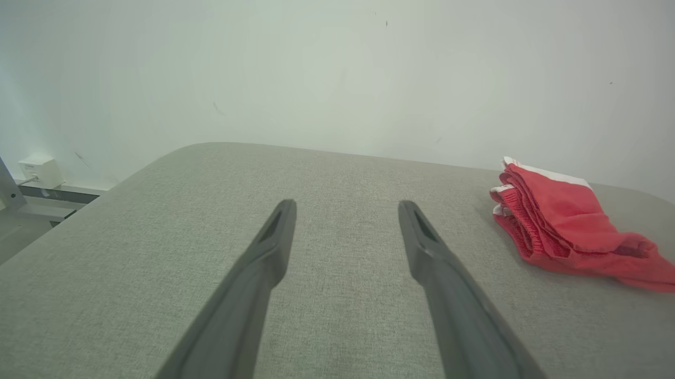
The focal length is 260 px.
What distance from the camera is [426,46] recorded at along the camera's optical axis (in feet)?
1.875

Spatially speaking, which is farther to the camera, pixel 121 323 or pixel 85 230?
pixel 85 230

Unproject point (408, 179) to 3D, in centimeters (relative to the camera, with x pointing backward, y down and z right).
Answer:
(-41.0, -3.2, 11.2)

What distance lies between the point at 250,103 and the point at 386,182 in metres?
0.458

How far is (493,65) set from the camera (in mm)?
582

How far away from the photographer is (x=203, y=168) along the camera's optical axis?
40.1 centimetres

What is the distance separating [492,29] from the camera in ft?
1.794

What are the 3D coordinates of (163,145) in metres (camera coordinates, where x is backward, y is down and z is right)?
(-0.721, -0.158, -0.508)

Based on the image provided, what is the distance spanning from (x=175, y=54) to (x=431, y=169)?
656 millimetres

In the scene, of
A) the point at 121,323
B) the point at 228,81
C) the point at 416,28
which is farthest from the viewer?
the point at 228,81

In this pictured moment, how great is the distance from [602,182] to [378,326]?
35.65 inches

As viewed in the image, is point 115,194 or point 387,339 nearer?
point 387,339

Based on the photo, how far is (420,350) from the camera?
19.4 cm

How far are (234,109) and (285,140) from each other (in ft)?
0.499

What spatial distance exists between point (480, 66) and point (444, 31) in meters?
0.119

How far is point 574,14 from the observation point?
519mm

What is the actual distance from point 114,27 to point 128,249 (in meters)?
0.653

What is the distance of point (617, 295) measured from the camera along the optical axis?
0.243 m

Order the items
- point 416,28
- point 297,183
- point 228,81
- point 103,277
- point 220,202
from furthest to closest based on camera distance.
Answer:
point 228,81, point 416,28, point 297,183, point 220,202, point 103,277

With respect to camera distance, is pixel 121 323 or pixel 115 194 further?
pixel 115 194

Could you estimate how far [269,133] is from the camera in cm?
69.2

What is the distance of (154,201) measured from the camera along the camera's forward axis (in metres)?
0.321

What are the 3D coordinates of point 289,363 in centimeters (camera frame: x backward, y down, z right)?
(-18.1, 12.0, -3.6)
